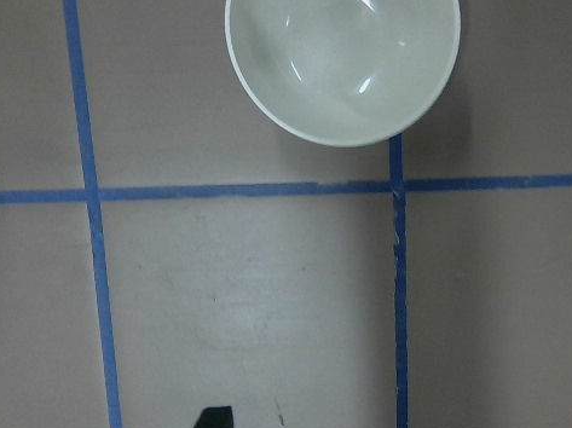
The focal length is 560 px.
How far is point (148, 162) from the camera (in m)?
0.433
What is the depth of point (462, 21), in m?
0.427
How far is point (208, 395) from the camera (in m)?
0.469
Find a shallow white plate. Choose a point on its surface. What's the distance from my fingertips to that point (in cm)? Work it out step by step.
Where the fingertips would meet: at (402, 414), depth ≈ 16.0 cm
Shallow white plate: at (344, 12), depth ≈ 42.3 cm
Ahead = object depth - fingertip depth = 42.3 - 16.0 = 26.3 cm
Right of the fingertips ≈ -2.4 cm
Down from the fingertips ≈ -20.9 cm
Distance = sqrt(ahead^2 + right^2 + down^2) = sqrt(26.3^2 + (-2.4)^2 + (-20.9)^2) = 33.7 cm
